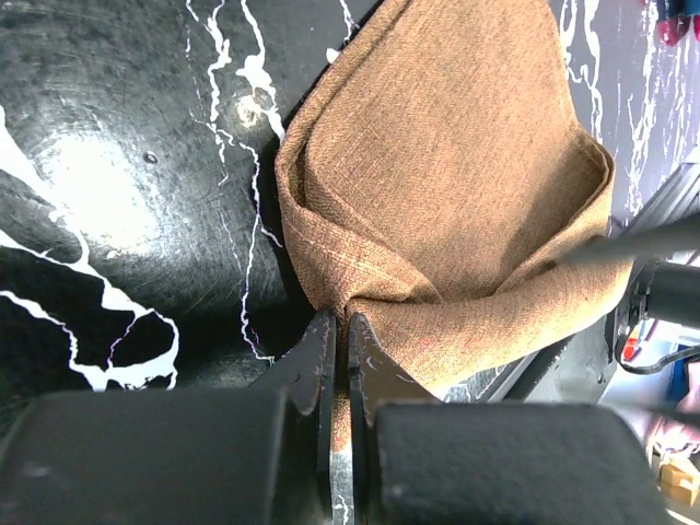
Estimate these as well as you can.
How far into the scene is the spot at pixel column 173, row 288, counting from the camera? No need to be exact.
Answer: 117 mm.
Which of the spot at pixel column 329, row 139 and the spot at pixel column 638, row 109 is the camera farther from?
Answer: The spot at pixel column 638, row 109.
Please compute the straight-line distance between the spot at pixel column 500, row 329 and the spot at pixel column 173, row 288. No need to be exact.
Answer: 138 mm.
Estimate, in the real 3D scene, the distance from the spot at pixel column 329, row 139 to the spot at pixel column 352, row 118. No need to be exact.
Answer: 13 mm.
Camera-to-spot at pixel column 500, row 329 range? No need to be exact.
Answer: 190 mm.
